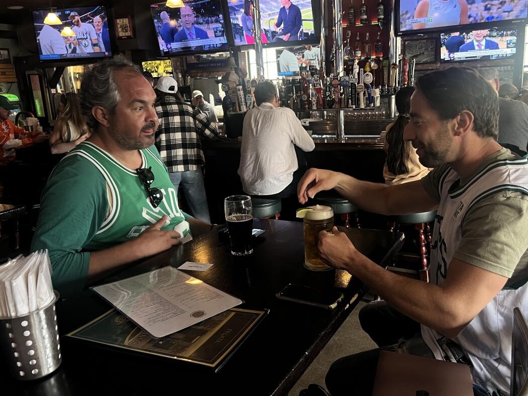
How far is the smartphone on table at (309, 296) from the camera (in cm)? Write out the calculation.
Edges: (278, 292), (340, 301)
True size ≈ 18.4 cm
Size in the image = √((340 − 278)² + (301 − 292)²) = 63 px
Focal length ≈ 420 px
Depth = focal length × true size ÷ size in the image = 420 × 18.4 ÷ 63 = 122.7 cm
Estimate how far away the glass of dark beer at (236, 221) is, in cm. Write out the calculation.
Edges: (237, 194), (241, 255)
True size ≈ 23.0 cm
Size in the image = √((241 − 237)² + (255 − 194)²) = 61 px
Depth = focal length × true size ÷ size in the image = 420 × 23.0 ÷ 61 = 158.4 cm
